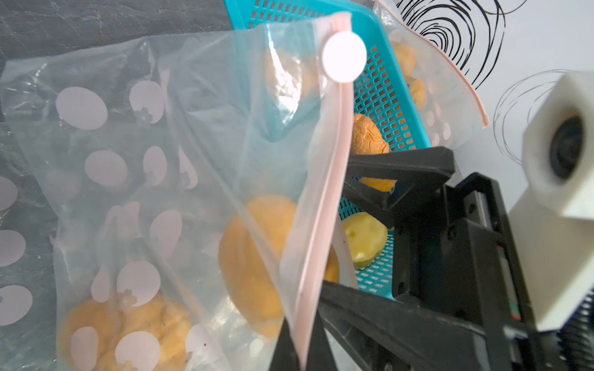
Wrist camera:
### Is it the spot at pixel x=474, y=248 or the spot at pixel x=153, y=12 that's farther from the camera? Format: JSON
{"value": "spot at pixel x=153, y=12"}

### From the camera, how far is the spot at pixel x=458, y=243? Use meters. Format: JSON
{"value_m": 0.121}

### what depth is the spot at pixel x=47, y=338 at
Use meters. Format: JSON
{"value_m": 0.191}

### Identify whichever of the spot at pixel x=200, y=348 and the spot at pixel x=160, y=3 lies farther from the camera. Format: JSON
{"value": "spot at pixel x=160, y=3"}

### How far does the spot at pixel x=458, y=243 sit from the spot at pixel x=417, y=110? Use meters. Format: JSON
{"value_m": 0.298}

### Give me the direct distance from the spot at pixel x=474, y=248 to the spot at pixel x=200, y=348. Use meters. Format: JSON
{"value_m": 0.214}

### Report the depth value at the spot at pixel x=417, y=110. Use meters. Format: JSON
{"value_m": 0.368}

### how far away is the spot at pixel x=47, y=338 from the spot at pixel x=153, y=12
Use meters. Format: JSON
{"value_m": 0.324}

